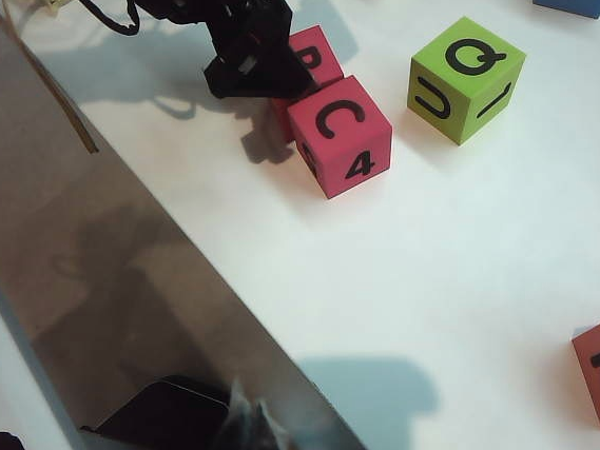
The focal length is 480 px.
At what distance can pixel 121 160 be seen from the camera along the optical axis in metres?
0.385

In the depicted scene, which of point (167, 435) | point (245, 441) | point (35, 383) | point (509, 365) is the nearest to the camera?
point (245, 441)

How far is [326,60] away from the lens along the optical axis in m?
0.330

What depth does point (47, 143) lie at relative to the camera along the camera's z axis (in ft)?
4.606

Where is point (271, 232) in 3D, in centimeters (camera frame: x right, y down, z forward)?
(-2.0, 0.5, 33.7)

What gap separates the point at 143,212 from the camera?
125.2cm

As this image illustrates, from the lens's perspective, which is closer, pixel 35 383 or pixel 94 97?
pixel 35 383

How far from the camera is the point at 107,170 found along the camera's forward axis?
133.1 centimetres

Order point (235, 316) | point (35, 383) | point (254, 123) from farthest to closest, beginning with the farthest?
point (235, 316) → point (254, 123) → point (35, 383)

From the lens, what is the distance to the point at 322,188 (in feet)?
1.110

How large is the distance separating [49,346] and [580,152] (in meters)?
1.176

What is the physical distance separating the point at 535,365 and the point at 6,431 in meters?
0.323

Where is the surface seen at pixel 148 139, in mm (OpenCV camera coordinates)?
(-123, -69, 388)

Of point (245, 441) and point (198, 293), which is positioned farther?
point (198, 293)

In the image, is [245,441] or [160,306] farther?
[160,306]

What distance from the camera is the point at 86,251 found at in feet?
4.032

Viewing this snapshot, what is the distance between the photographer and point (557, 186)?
1.056ft

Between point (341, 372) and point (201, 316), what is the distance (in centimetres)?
86.3

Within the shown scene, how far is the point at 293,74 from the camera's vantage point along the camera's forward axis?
0.303 meters

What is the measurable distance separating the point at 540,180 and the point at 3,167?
148.2cm

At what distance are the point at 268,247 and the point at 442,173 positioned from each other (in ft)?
0.434

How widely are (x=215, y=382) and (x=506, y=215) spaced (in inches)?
33.91

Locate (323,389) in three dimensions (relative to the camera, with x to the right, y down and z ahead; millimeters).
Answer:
(14, 99, 288)
